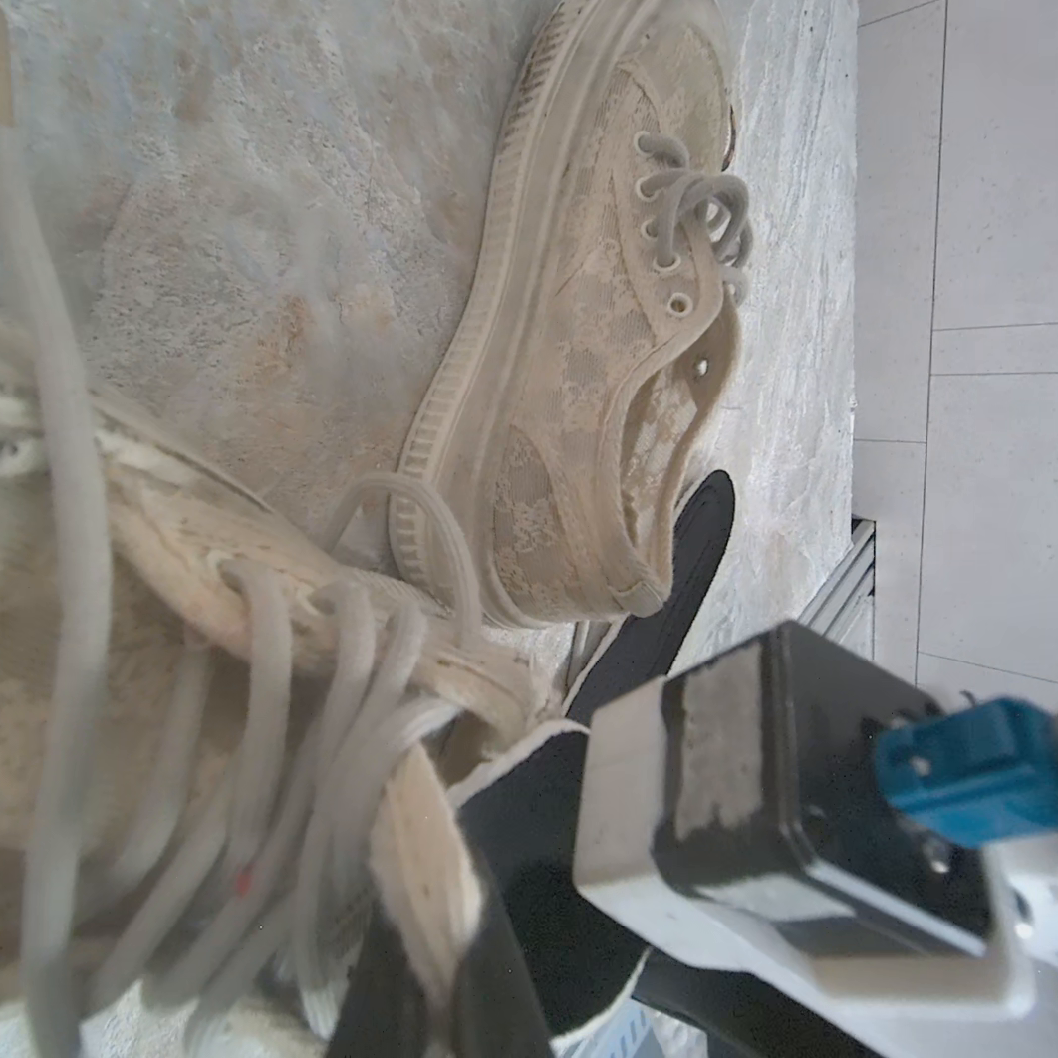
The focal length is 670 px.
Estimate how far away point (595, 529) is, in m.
0.19
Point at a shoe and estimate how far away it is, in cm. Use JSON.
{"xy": [588, 363], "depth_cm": 19.9}
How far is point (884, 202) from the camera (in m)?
0.58
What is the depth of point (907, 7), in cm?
52.2
